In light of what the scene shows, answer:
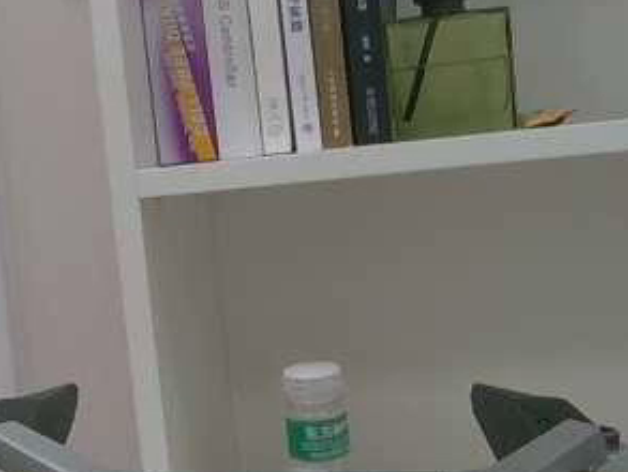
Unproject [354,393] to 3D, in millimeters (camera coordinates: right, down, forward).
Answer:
(35, 141, 772)

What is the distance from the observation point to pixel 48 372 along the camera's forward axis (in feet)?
2.622

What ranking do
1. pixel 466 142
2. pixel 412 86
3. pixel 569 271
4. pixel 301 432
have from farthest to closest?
pixel 569 271 → pixel 412 86 → pixel 301 432 → pixel 466 142

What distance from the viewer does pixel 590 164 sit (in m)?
0.738

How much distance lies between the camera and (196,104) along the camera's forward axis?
573 millimetres

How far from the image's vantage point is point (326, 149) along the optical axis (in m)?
0.563

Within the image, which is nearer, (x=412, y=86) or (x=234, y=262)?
(x=412, y=86)

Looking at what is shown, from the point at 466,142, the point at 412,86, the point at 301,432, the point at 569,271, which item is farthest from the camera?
the point at 569,271

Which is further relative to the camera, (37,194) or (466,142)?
(37,194)

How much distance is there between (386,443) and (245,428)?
12.9 centimetres

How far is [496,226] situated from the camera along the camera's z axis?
749 millimetres

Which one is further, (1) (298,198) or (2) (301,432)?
(1) (298,198)

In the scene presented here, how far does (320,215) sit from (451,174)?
119mm

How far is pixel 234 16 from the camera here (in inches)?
22.16

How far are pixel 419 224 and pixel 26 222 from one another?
1.202 feet

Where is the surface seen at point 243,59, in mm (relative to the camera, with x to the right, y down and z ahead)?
(-49, -120, 565)

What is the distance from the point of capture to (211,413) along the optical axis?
0.680 m

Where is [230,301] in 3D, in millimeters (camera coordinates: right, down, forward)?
(-78, 59, 769)

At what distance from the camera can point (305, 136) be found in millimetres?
564

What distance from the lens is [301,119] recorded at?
562 mm

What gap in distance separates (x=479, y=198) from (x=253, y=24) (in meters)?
0.284

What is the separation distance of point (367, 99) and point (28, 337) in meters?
0.434

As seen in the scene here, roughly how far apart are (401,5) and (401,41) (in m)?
0.132
